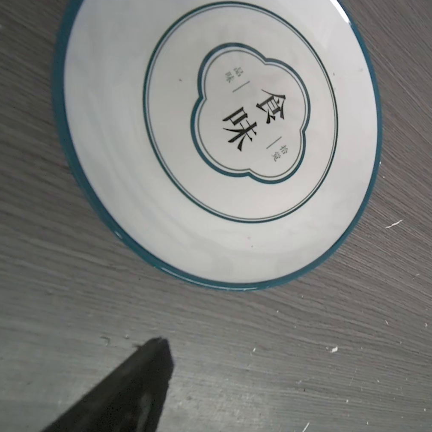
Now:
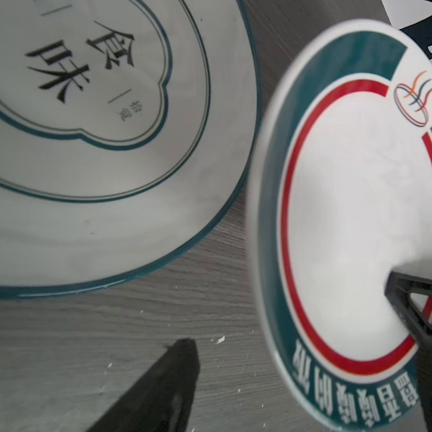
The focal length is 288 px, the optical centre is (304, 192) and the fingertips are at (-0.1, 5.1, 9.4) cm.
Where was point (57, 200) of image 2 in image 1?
[232, 220]
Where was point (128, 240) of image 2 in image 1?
[274, 254]
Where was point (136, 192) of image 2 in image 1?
[280, 216]
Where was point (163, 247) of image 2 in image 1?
[297, 263]
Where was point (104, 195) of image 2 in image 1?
[260, 218]
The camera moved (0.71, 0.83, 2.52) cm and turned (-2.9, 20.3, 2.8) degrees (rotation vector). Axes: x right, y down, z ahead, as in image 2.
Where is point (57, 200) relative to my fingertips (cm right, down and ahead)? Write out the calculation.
Same point in image 1: (232, 220)
Lens distortion: small
Corrected for the turn = (232, 220) rotated by (2.9, -20.3, -2.8) degrees = (109, 216)
Shift in x = 109 - 57 = 52 px
Pixels from centre = 109 - 304 = -195 px
Depth = (focal length * move right - pixels from centre * move ahead) / shift = (288 * 0.71 - (-195) * 2.52) / 52 = (204.48 - (-491.4)) / 52 = 695.88 / 52 = 13.4 cm
Right of the camera = (x - centre x) * depth / focal length = (57 - 304) * 13.4 / 288 = -11.5 cm
Down from the camera = (y - centre y) * depth / focal length = (200 - 192) * 13.4 / 288 = 0.4 cm
From the fingertips = (right, down, depth) - fingertips = (-11.5, 0.4, 13.4) - (-0.1, 5.1, 9.4) = (-11.4, -4.7, 4.0) cm
Would the fingertips close on that exact spot? no
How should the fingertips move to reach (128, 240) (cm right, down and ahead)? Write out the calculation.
Same point in image 1: (274, 254)
Lens distortion: small
Corrected for the turn = (274, 254) rotated by (2.9, -20.3, -2.8) degrees = (166, 249)
Shift in x = 166 - 128 = 38 px
Pixels from centre = 166 - 304 = -138 px
Depth = (focal length * move right - pixels from centre * move ahead) / shift = (288 * 0.71 - (-138) * 2.52) / 38 = (204.48 - (-347.76)) / 38 = 552.24 / 38 = 14.5 cm
Right of the camera = (x - centre x) * depth / focal length = (128 - 304) * 14.5 / 288 = -8.9 cm
Down from the camera = (y - centre y) * depth / focal length = (240 - 192) * 14.5 / 288 = 2.4 cm
From the fingertips = (right, down, depth) - fingertips = (-8.9, 2.4, 14.5) - (-0.1, 5.1, 9.4) = (-8.8, -2.7, 5.1) cm
Would the fingertips close on that exact spot? no
